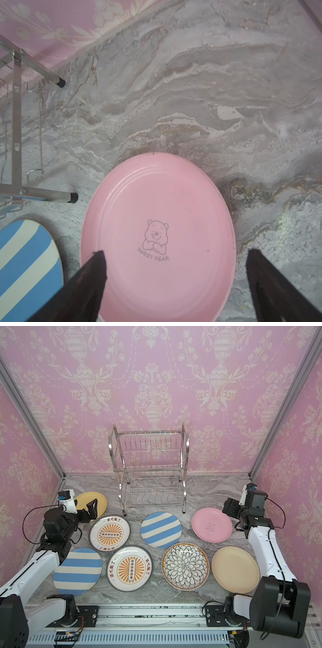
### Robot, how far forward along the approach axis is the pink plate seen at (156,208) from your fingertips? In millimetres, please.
The pink plate seen at (156,208): 132 mm.

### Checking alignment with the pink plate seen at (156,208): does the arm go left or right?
Confirmed: left.

